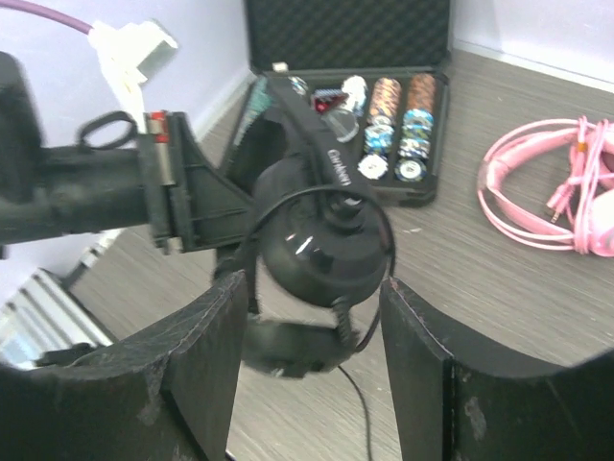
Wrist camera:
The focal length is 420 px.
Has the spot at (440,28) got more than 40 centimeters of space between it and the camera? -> yes
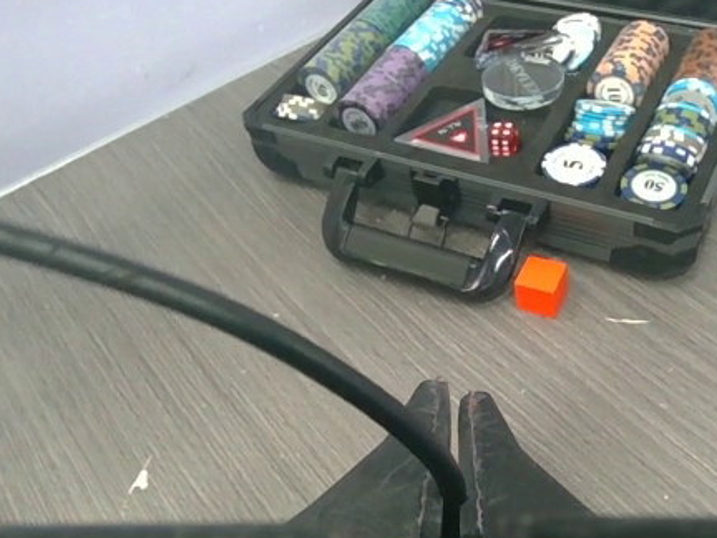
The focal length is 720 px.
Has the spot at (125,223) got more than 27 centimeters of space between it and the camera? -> yes
